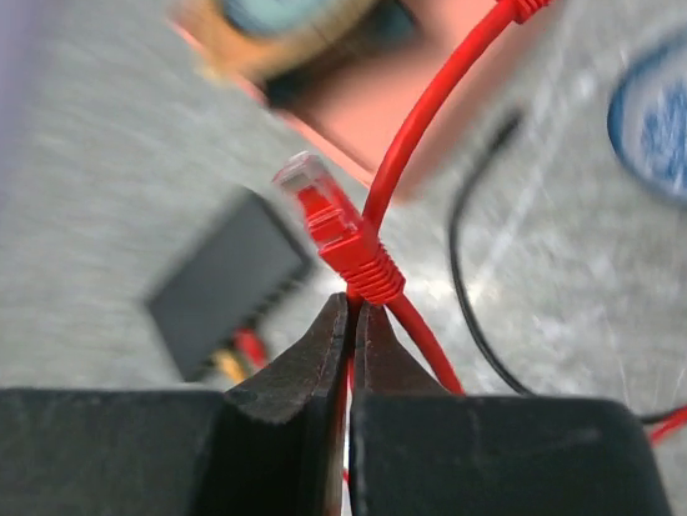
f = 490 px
Compute the norm of the vector from the point at (680, 486) to the point at (362, 304).
A) 179 mm
B) 284 mm
B

Compute the norm of the vector from the point at (590, 186) to the point at (88, 23).
A) 685 mm
B) 1464 mm
C) 3128 mm
A

Compute the norm of the vector from the point at (83, 134) to the point at (274, 125).
A) 561 mm
B) 85 mm
C) 299 mm
D) 159 mm
C

Estimate how far from the lens the point at (274, 125) is.
A) 325 mm
B) 491 mm
B

